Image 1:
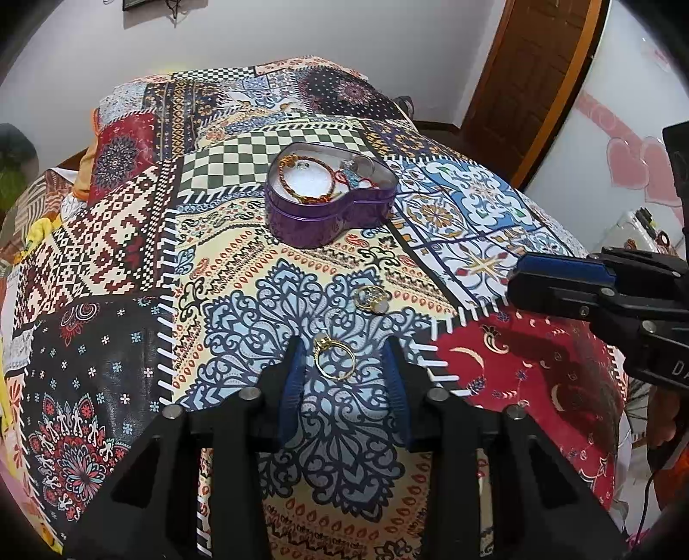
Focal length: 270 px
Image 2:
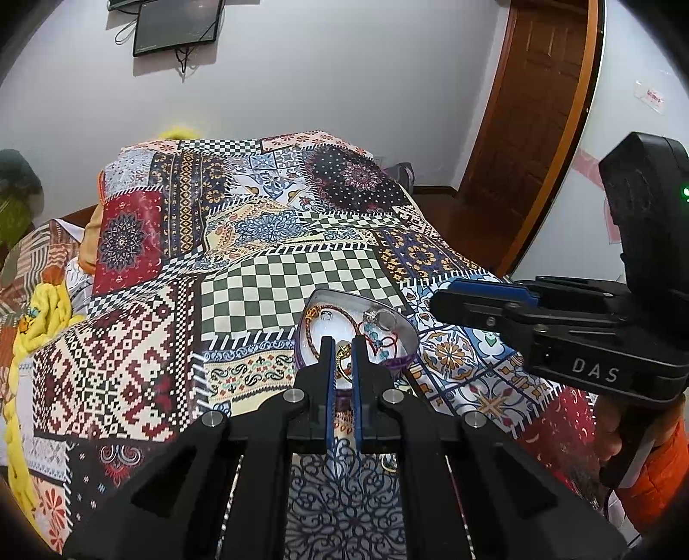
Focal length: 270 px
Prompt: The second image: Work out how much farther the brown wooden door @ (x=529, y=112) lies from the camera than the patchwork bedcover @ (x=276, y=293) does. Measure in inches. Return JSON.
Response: {"result_in": 36.9}

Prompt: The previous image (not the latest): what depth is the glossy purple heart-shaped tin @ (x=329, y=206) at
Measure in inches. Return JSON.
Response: {"result_in": 6.2}

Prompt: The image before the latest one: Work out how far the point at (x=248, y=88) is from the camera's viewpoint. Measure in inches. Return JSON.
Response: {"result_in": 20.3}

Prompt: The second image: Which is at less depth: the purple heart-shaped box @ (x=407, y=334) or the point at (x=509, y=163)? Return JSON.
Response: {"result": "purple heart-shaped box @ (x=407, y=334)"}

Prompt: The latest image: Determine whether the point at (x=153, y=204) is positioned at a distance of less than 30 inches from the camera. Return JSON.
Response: {"result": true}

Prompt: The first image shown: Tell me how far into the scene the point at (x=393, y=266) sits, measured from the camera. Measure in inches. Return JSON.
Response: {"result_in": 6.6}

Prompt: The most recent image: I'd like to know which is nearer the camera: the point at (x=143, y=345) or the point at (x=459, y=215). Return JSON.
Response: {"result": "point at (x=143, y=345)"}

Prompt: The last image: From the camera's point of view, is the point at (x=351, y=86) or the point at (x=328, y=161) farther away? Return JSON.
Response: {"result": "point at (x=351, y=86)"}

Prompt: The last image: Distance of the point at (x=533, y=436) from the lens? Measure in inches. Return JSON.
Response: {"result_in": 5.6}

